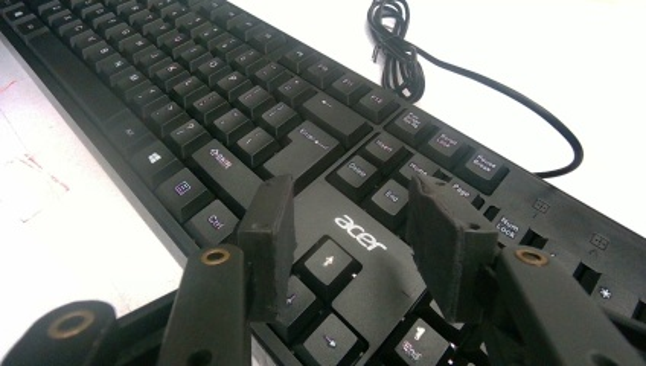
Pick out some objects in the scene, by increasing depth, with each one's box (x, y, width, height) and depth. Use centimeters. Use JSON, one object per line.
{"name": "black computer keyboard", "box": [0, 0, 646, 364], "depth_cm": 16.8}
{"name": "black coiled cable", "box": [367, 0, 217, 178], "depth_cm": 25.3}

